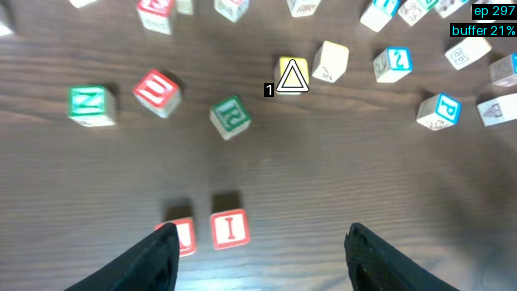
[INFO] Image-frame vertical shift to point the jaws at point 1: up
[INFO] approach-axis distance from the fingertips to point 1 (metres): 0.212
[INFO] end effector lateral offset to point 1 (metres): right: 0.035
